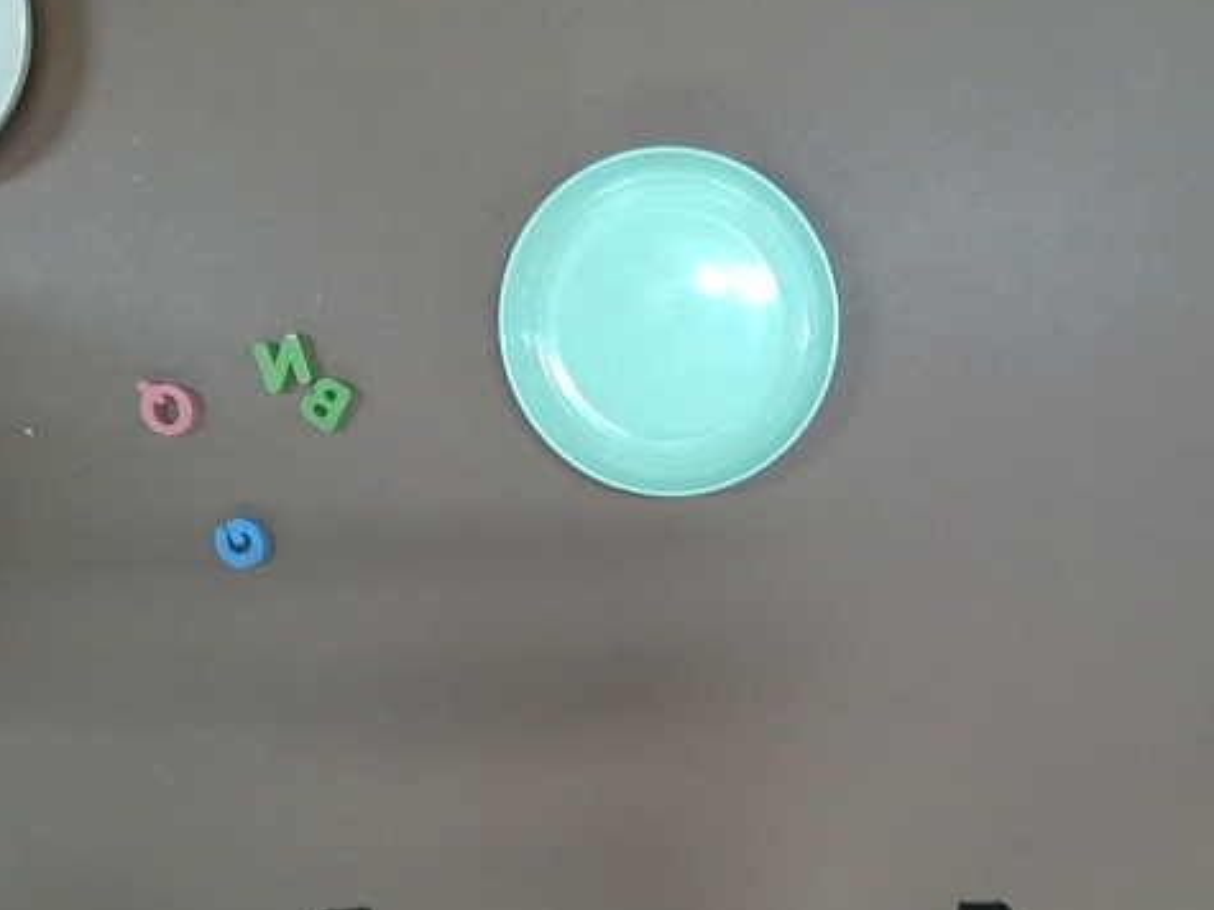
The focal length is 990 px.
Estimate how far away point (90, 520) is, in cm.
63.6
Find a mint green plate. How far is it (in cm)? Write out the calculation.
Position in the image: (665, 297)
Endpoints: (668, 149), (668, 494)
Apparent span = 494 - 149 = 345 px
Real span ≈ 19.7 cm
Distance = focal length · real span / apparent span = 990 · 19.7 / 345 = 56.5 cm
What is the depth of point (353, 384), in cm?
61.1
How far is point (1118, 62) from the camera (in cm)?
55.6
